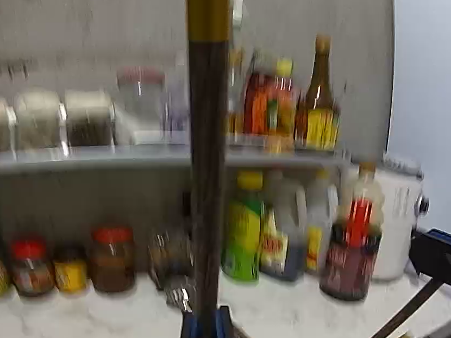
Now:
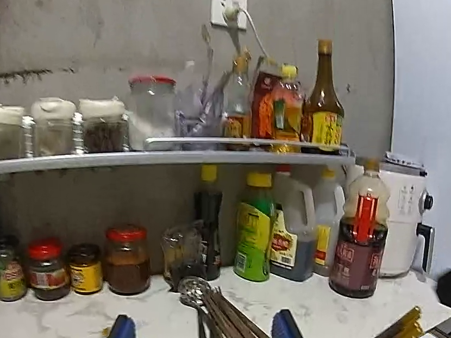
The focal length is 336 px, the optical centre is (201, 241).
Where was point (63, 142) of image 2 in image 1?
[48, 138]
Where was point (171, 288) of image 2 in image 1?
[158, 290]
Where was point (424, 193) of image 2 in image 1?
[420, 196]
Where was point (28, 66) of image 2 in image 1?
[15, 60]
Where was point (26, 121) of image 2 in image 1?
[10, 116]
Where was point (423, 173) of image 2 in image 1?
[420, 175]
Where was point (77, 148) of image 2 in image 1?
[63, 144]
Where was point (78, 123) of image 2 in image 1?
[63, 118]
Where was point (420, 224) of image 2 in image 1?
[415, 227]
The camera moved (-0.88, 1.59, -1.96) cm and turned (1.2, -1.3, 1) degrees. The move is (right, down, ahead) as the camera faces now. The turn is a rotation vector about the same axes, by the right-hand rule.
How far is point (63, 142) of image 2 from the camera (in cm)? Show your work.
Same point in image 1: (48, 138)
Lens distortion: too large to triangulate
Depth ≈ 53.1 cm
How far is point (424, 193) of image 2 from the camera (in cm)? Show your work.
Same point in image 1: (420, 196)
Lens distortion: too large to triangulate
Depth ≈ 70.4 cm
